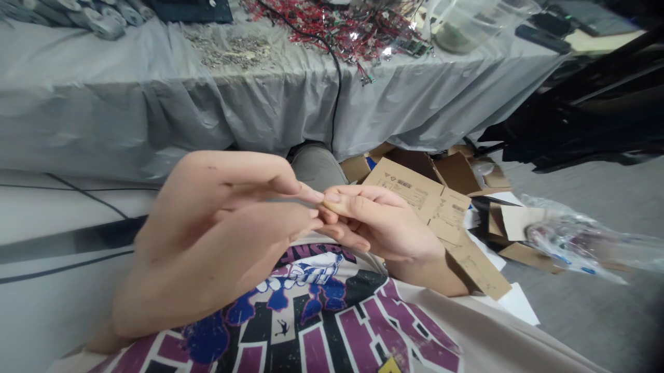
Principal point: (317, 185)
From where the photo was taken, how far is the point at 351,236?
141 millimetres

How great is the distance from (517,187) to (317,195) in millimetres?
2054

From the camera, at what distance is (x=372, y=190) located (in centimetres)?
15.1

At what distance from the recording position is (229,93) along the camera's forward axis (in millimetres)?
282

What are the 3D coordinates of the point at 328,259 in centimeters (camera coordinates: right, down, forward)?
(1.7, 15.0, 25.1)

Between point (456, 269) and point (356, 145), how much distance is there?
760 millimetres

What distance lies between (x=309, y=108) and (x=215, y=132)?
0.756 ft

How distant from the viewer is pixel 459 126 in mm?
682

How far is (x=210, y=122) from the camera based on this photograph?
13.48 inches

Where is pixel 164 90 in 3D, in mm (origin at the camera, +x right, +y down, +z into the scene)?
(-225, -185, 240)

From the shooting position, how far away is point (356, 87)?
34.4 centimetres

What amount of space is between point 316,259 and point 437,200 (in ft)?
2.587

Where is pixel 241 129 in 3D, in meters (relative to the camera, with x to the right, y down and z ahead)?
(-0.189, -0.184, 0.406)

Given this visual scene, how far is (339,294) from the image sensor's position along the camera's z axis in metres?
0.186

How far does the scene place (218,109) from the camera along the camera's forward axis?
0.339m

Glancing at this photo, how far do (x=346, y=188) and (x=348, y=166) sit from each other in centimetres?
68.8

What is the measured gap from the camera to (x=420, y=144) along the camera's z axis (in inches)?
32.86
